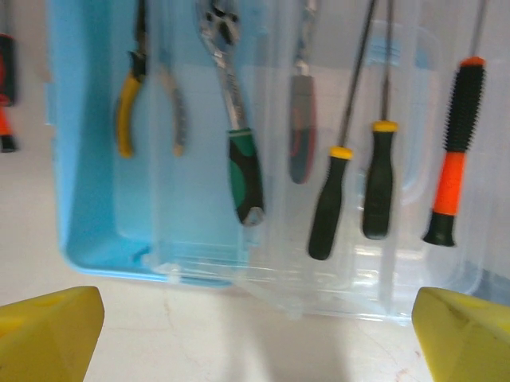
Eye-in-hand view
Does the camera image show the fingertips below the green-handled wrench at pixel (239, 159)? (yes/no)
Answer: Yes
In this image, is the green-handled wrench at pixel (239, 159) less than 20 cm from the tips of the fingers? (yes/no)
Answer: Yes
